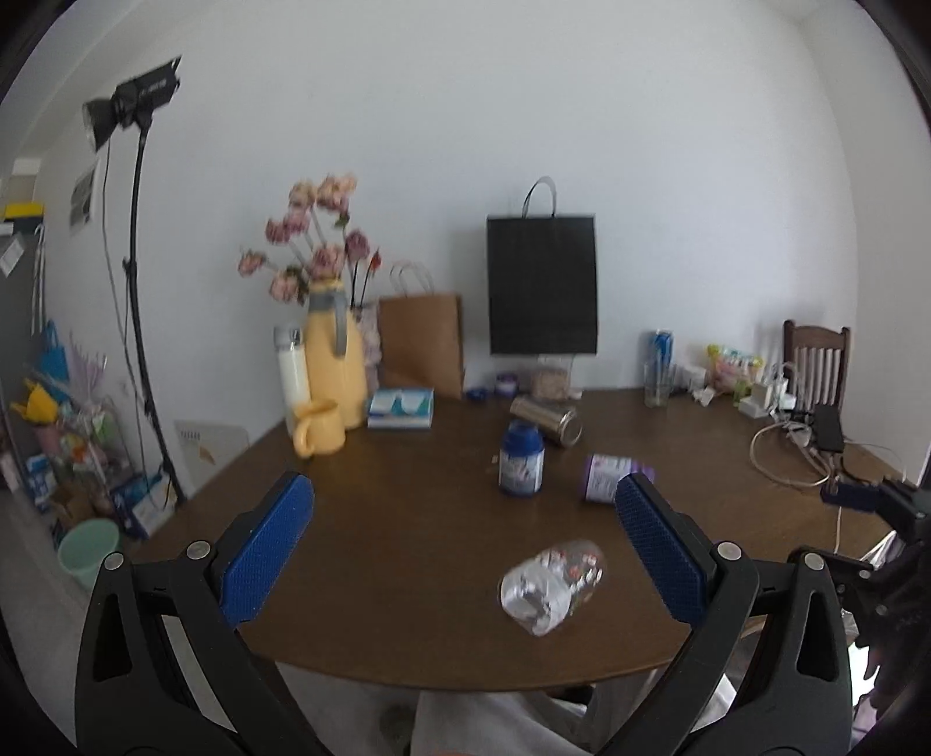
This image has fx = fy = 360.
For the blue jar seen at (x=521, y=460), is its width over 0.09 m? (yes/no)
no

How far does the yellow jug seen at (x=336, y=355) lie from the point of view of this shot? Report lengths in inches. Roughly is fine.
26 in

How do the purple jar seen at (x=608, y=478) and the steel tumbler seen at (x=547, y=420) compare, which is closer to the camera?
the purple jar

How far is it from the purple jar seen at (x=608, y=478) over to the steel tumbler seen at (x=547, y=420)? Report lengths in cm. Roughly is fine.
22 cm

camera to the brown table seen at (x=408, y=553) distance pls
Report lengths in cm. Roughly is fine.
38 cm

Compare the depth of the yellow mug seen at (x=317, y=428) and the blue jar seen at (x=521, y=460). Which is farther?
the yellow mug

